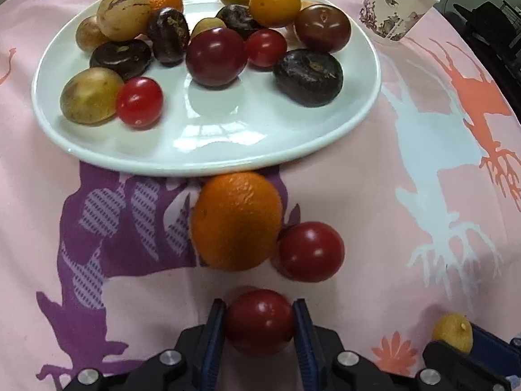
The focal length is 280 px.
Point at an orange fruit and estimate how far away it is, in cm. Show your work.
Position in the image: (236, 221)
Opposite edges: (236, 173), (236, 270)
Apparent span = 270 - 173 = 97 px
Actual span ~ 4.1 cm
Depth = focal length * actual span / apparent span = 280 * 4.1 / 97 = 11.8 cm
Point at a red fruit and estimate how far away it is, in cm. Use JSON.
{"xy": [258, 320], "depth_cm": 10.4}
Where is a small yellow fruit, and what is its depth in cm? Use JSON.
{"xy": [454, 328], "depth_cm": 11.4}
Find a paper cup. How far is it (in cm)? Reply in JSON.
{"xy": [384, 15], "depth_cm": 18.4}
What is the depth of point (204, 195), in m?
0.117
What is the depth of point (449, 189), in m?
0.173
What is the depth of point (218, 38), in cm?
13.3
